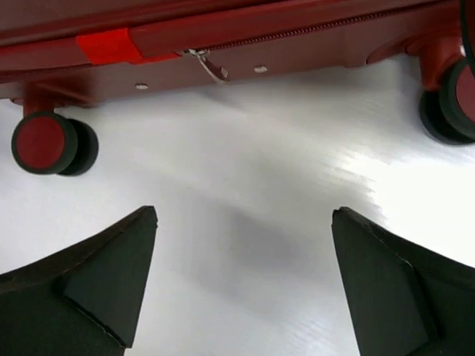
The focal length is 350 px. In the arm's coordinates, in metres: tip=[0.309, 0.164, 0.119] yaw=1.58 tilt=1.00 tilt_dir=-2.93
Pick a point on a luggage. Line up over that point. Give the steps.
Luggage: pixel (77, 27)
Going straight down, the gripper lands at: (292, 210)
Gap right in the picture ≈ -0.076 m
Gap up in the picture ≈ 0.089 m
Picture right, in the arm's axes = (cos(yaw), sin(yaw)) = (cos(1.58), sin(1.58)) = (-0.009, 1.000)
Picture up, in the arm's axes = (-sin(yaw), cos(yaw)) = (-1.000, -0.009)
Move = gap right × picture right + gap up × picture up = -0.076 × (-0.009, 1.000) + 0.089 × (-1.000, -0.009) = (-0.088, -0.077) m
New position = tip + move = (0.309, 0.164) + (-0.088, -0.077) = (0.221, 0.087) m
Distance to move = √((-0.088)² + (-0.077)²) = 0.117 m
Lined up already (within 0.02 m)? 0.117 ≥ 0.02, so no
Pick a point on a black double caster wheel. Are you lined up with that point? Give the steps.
Black double caster wheel: pixel (51, 143)
Going straight down, the gripper lands at: (292, 210)
Gap right in the picture ≈ -0.201 m
Gap up in the picture ≈ 0.058 m
Picture right, in the arm's axes = (cos(yaw), sin(yaw)) = (cos(1.58), sin(1.58)) = (-0.009, 1.000)
Picture up, in the arm's axes = (-sin(yaw), cos(yaw)) = (-1.000, -0.009)
Move = gap right × picture right + gap up × picture up = -0.201 × (-0.009, 1.000) + 0.058 × (-1.000, -0.009) = (-0.056, -0.202) m
New position = tip + move = (0.309, 0.164) + (-0.056, -0.202) = (0.253, -0.038) m
Distance to move = √((-0.056)² + (-0.202)²) = 0.210 m
Lined up (within 0.02 m)? 0.210 ≥ 0.02, so no
